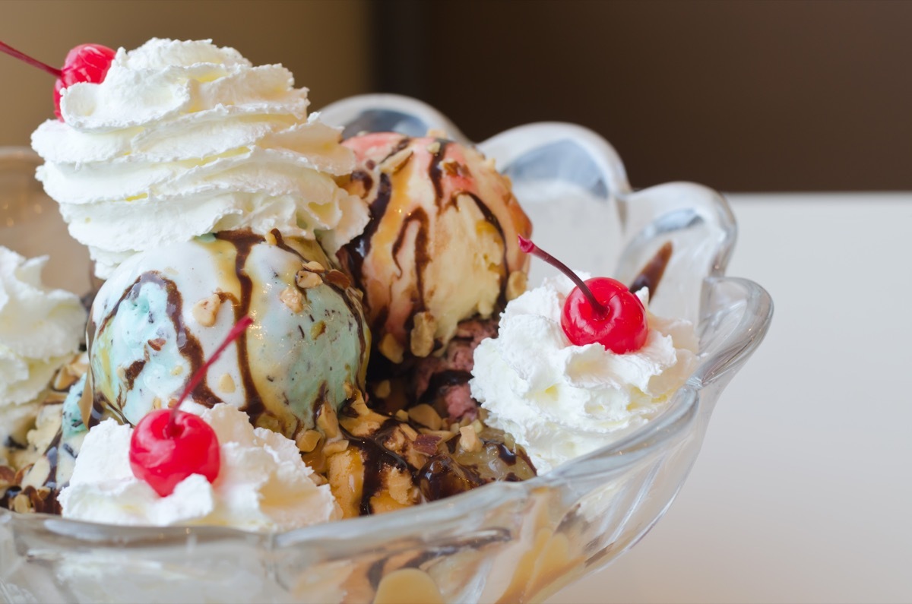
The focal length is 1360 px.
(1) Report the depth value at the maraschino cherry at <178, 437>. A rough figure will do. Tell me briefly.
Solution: Along the camera's viewing axis, the maraschino cherry at <178, 437> is 0.26 metres out.
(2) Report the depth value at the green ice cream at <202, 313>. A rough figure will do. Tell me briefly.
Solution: Along the camera's viewing axis, the green ice cream at <202, 313> is 0.29 metres out.
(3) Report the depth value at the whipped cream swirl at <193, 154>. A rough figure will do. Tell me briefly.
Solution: Along the camera's viewing axis, the whipped cream swirl at <193, 154> is 0.31 metres out.
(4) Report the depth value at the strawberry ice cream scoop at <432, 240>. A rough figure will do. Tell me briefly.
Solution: Along the camera's viewing axis, the strawberry ice cream scoop at <432, 240> is 0.34 metres out.
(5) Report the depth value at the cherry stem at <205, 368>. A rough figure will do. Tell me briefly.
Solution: Along the camera's viewing axis, the cherry stem at <205, 368> is 0.26 metres out.
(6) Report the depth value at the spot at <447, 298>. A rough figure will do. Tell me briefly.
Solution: Along the camera's viewing axis, the spot at <447, 298> is 0.34 metres out.
